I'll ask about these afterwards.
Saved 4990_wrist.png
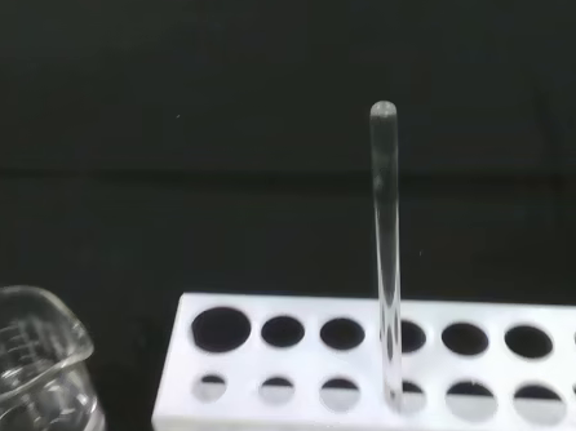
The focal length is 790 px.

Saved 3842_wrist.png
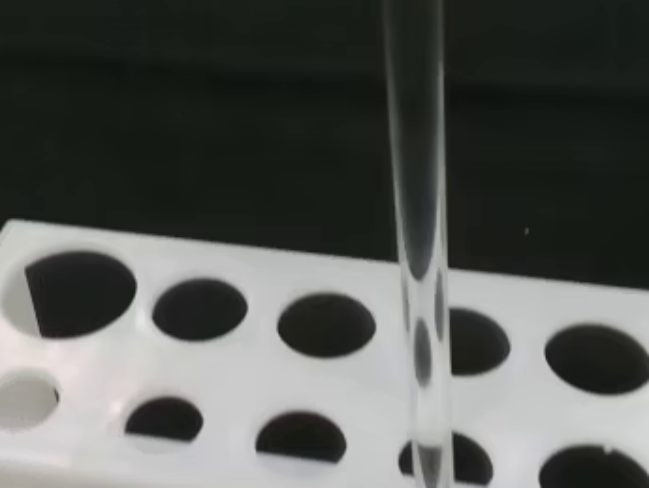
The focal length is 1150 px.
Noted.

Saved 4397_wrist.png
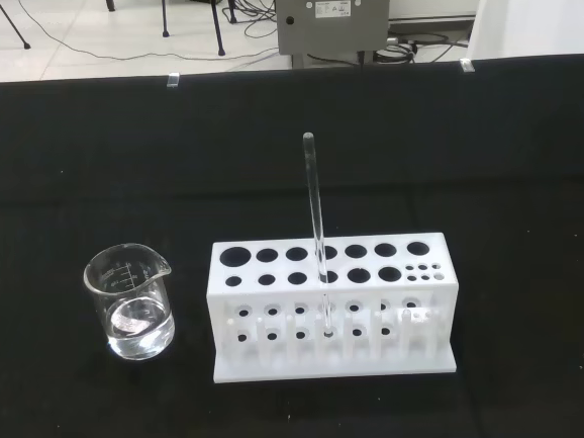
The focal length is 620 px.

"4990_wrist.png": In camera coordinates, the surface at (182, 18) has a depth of 76 cm.
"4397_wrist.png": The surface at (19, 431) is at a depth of 56 cm.
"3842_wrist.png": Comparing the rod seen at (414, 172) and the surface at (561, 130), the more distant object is the surface at (561, 130).
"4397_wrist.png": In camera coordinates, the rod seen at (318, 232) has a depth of 53 cm.
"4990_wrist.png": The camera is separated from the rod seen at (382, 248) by 28 cm.
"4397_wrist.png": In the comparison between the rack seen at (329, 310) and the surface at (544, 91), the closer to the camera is the rack seen at (329, 310).
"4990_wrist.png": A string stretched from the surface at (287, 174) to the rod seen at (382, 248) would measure 31 cm.
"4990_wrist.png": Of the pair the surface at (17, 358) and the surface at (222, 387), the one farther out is the surface at (17, 358).
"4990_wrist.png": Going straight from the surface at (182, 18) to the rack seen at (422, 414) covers 53 cm.
